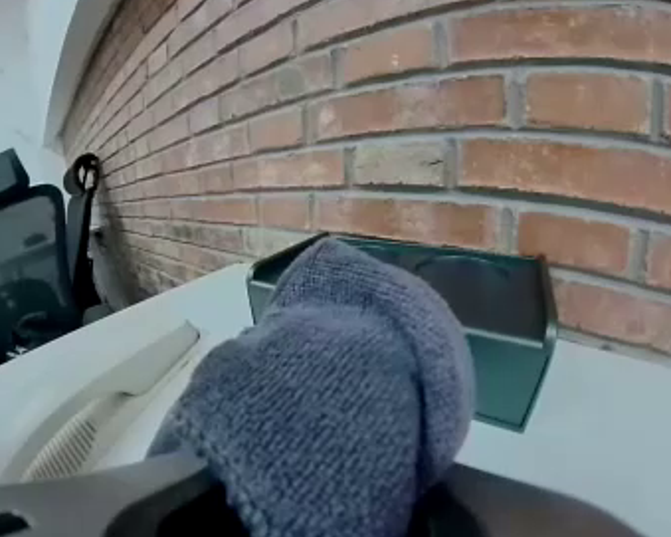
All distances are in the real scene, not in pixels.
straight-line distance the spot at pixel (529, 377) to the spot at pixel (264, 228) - 425 mm
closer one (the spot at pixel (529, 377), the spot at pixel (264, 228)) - the spot at pixel (529, 377)
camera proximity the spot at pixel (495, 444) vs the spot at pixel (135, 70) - the spot at pixel (495, 444)
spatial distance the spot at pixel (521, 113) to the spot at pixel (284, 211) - 329 mm
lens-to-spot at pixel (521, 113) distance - 230 mm
